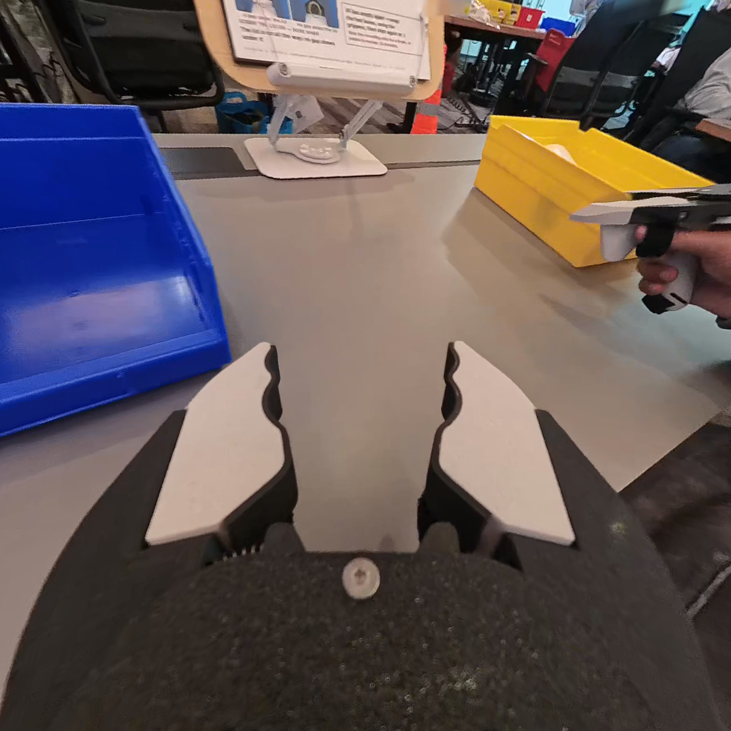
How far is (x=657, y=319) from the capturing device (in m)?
0.39

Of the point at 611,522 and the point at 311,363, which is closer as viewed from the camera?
the point at 611,522

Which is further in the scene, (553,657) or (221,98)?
(221,98)

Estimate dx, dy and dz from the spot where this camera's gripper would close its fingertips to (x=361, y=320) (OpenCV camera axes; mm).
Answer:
(-3, -36, 169)

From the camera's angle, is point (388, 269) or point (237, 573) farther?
point (388, 269)

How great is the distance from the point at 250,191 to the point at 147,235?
16.5 cm

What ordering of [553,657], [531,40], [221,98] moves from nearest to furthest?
[553,657]
[221,98]
[531,40]

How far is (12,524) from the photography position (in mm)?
172

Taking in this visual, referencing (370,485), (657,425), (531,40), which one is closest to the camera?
(370,485)

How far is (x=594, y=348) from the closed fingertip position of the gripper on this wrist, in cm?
31.8

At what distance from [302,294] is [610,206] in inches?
12.92

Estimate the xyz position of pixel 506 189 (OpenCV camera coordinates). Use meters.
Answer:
(0.234, -0.293, 0.509)

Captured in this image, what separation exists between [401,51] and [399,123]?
10.693 feet

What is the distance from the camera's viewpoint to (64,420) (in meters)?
0.21

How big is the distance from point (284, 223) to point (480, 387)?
0.39m

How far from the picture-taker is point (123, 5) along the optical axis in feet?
3.58

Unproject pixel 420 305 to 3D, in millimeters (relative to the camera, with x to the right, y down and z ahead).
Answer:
(60, -66, 340)

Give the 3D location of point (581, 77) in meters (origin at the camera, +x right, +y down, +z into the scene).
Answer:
(1.602, -2.138, 2.274)

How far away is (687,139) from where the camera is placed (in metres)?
1.39

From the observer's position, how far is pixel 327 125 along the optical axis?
2713 millimetres

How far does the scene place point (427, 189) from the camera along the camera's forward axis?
53.7cm

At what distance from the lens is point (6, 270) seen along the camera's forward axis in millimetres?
284

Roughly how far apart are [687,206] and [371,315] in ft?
0.98

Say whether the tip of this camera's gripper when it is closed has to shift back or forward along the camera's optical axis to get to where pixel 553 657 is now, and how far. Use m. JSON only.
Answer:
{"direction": "back", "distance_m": 0.102}

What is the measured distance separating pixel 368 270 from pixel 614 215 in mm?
257

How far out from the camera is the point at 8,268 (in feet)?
0.94

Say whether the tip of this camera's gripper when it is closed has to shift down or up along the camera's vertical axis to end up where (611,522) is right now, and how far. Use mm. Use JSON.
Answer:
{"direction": "down", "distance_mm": 41}
